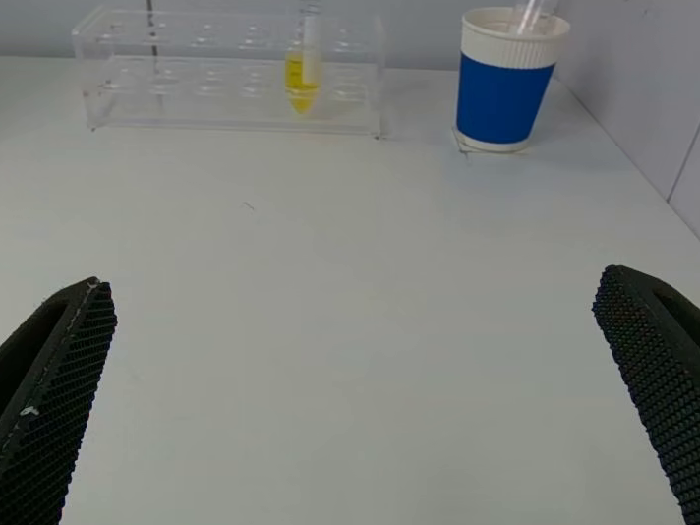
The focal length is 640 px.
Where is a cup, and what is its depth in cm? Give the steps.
Location: (508, 58)
Endpoints: (505, 152), (515, 32)
Apparent size = √((515 - 505)² + (152 - 32)²) = 120 px
Real size ≈ 9.0 cm
Distance from the camera = focal length · real size / apparent size = 640 · 9.0 / 120 = 48.0 cm
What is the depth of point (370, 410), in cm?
28.9
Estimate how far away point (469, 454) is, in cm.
27.2
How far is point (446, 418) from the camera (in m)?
0.287
